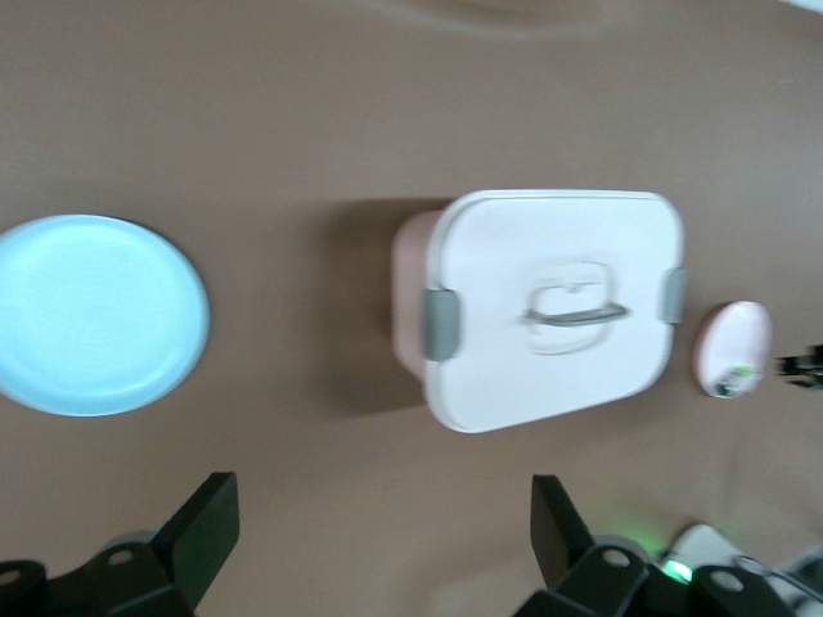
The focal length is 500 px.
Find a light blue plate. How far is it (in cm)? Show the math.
Position in the image: (104, 305)
Edges: (104, 217), (104, 414)
Span in pixels = 414 - 217 = 197 px
Physical span ~ 18.4 cm
Distance = focal length * physical span / span in pixels = 500 * 18.4 / 197 = 46.7 cm
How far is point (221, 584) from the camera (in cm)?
57.2
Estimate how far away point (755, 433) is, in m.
1.025
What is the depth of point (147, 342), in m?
0.480
